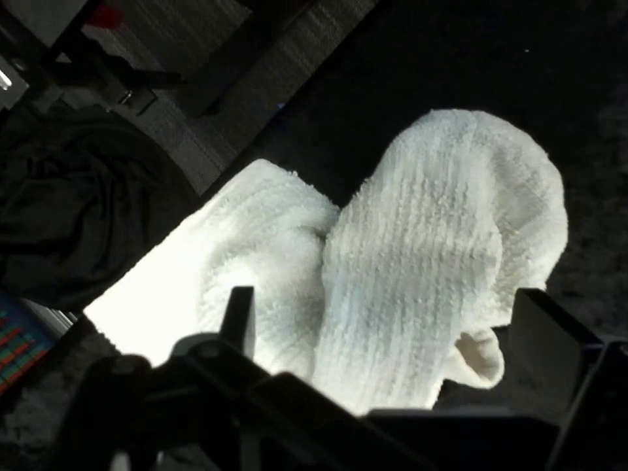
- camera distance: point (124, 155) less than the white towel near (411, 275)? Answer yes or no.
- no
- I'm checking: point (617, 278) further than 50 centimeters from the camera? Answer yes or no.
- no
- Say whether point (317, 146) is located less than 14 centimeters from the camera that shot this. Answer yes or no.
- no
- Checking: how far is point (129, 381) from my camera right now? Tell me briefly.
- 10.0 centimeters.
- Can you tell how far point (165, 192) is from the camera? Tell me briefly.
- About 116.4 centimeters from the camera.
- Tell me the distance from the viewpoint to point (301, 61). Tell me briefly.
- Estimated at 106.3 centimeters.
